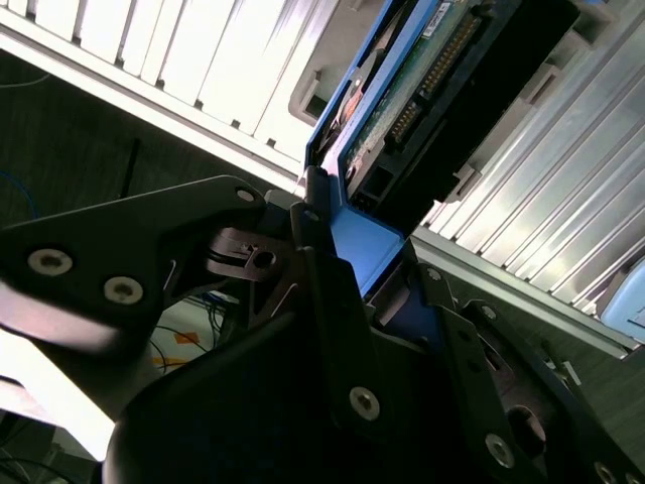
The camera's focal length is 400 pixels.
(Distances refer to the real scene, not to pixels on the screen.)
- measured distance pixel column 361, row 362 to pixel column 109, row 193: 147.1 cm.
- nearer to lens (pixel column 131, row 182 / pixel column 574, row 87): Pixel column 574, row 87.
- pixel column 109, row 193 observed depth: 134.1 cm.
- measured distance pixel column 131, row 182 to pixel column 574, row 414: 142.7 cm.
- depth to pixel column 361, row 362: 7.4 cm.
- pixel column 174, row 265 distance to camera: 9.3 cm.
